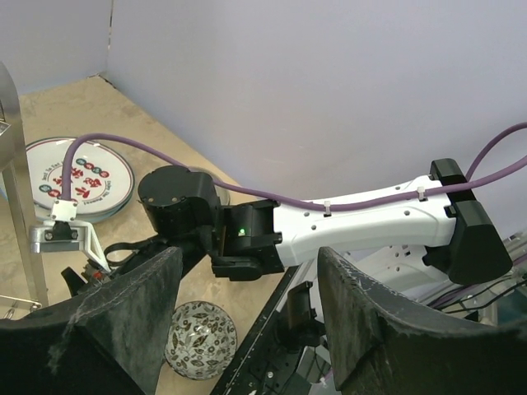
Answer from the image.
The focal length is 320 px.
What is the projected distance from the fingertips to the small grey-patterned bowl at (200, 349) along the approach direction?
9.0 cm
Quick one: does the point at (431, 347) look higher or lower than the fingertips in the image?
lower
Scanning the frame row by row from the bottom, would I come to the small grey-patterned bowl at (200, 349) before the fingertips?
yes
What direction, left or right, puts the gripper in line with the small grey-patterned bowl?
left
